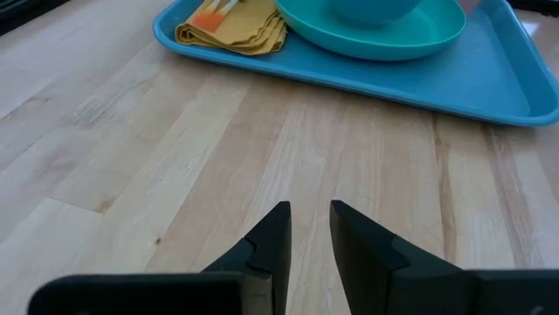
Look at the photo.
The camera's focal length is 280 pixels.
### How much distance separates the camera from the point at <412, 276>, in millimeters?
Approximately 53 millimeters.

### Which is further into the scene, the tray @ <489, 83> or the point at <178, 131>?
The tray @ <489, 83> is deeper.

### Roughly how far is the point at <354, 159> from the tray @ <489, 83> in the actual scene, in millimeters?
They're about 214 millimeters apart.

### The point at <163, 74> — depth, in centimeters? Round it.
Approximately 30 centimeters.

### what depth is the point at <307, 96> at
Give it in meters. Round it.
I'd say 0.29 meters.

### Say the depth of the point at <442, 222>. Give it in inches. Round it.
That's 8 inches.

